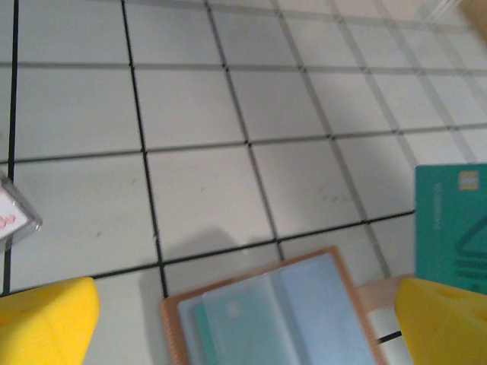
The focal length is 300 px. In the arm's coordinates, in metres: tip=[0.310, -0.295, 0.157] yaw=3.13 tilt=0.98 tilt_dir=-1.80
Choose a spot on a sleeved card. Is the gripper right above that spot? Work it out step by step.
Sleeved card: at (221, 328)
Where the gripper would land: (185, 319)
Gap right in the picture ≈ 0.026 m
Gap up in the picture ≈ -0.005 m
Picture right, in the arm's axes = (cos(yaw), sin(yaw)) = (cos(3.13), sin(3.13)) = (-1.000, 0.012)
Picture up, in the arm's axes = (-sin(yaw), cos(yaw)) = (-0.012, -1.000)
Move = gap right × picture right + gap up × picture up = 0.026 × (-1.000, 0.012) + (-0.005) × (-0.012, -1.000) = (-0.026, 0.005) m
Goal = tip + move = (0.310, -0.295) + (-0.026, 0.005) = (0.284, -0.290) m
Length of the move = √((-0.026)² + 0.005²) = 0.026 m
Lined up (within 0.02 m)? 0.026 ≥ 0.02, so no
